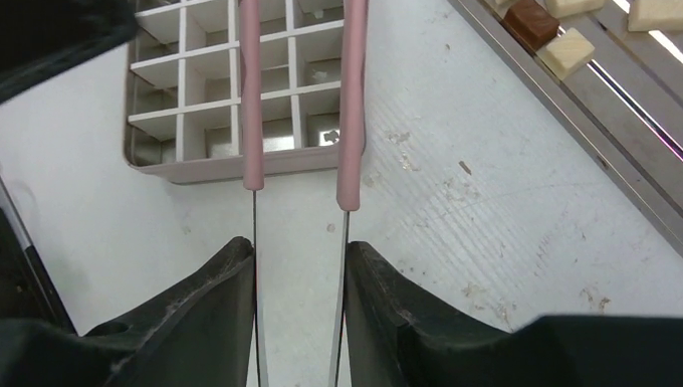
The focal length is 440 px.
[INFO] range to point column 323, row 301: 33.3 cm
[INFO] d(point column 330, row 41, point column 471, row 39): 11.0 cm
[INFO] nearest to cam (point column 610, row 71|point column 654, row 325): point column 654, row 325
